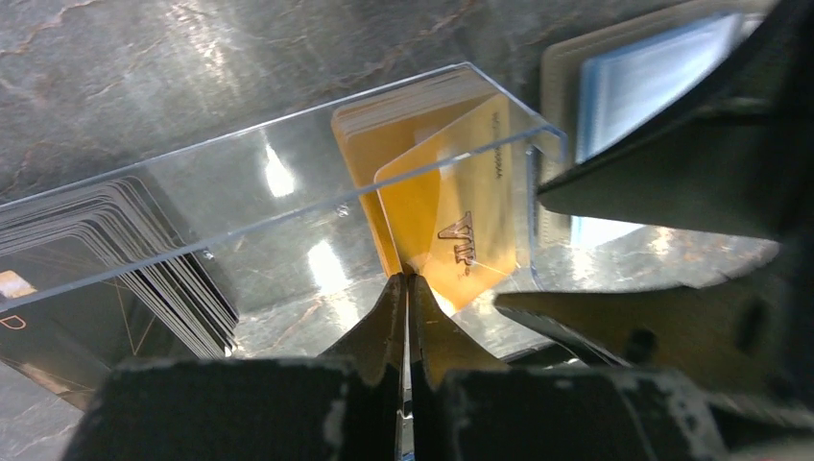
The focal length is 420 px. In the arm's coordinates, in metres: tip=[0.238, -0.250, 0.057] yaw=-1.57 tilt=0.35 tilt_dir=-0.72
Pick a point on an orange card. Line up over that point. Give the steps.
Orange card: pixel (462, 241)
Where the gripper would land: (383, 211)
Gap right in the image ~ 0.020 m
Gap up in the image ~ 0.014 m (measured in the arm's xy plane; from this camera angle, the point appears below the landing spot)
Image right, in the arm's axes = (cos(yaw), sin(yaw)) = (cos(-1.57), sin(-1.57)) = (0.001, -1.000)
Image up, in the arm's axes = (-sin(yaw), cos(yaw)) = (1.000, 0.001)
Move = gap right * image right + gap up * image up = 0.020 * (0.001, -1.000) + 0.014 * (1.000, 0.001) = (0.014, -0.020) m
Goal = tip + move = (0.238, -0.250) + (0.014, -0.020) = (0.252, -0.270) m
Length of the move = sqrt(0.014**2 + (-0.020)**2) = 0.024 m
Lined up to begin with (within 0.02 m)? 0.024 >= 0.02, so no
